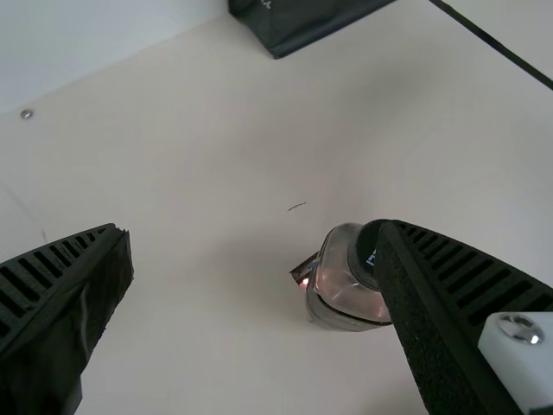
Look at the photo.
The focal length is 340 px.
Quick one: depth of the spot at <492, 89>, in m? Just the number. 0.462
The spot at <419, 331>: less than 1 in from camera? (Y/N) N.
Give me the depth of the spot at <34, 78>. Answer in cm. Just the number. 41.4
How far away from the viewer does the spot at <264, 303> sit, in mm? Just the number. 334
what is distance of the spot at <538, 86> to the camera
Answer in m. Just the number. 0.466
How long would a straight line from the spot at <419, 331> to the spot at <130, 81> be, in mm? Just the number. 473
